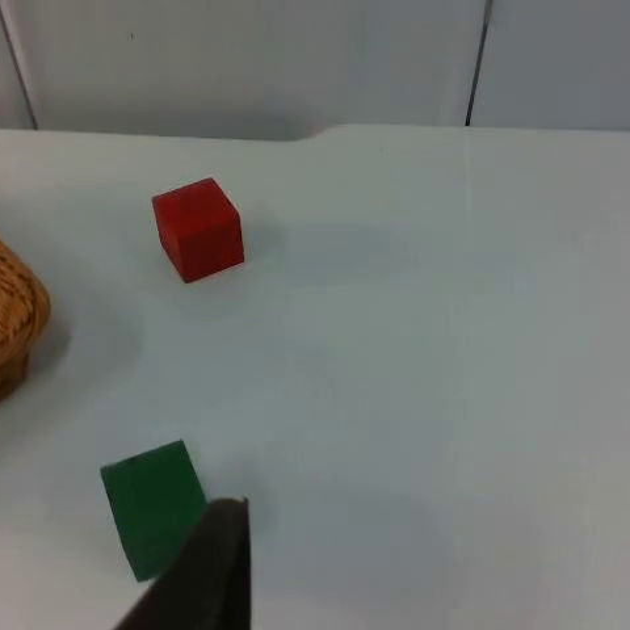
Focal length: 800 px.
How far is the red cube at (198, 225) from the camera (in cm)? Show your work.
Actual size ≈ 6.8 cm
Opposite edges: (185, 185), (214, 274)
Size in the image = √((214 - 185)² + (274 - 185)²) = 94 px
Depth = focal length × actual size / size in the image = 800 × 6.8 / 94 = 57.9 cm
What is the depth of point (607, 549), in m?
0.454
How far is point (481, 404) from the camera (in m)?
0.518
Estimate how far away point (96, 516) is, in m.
0.476
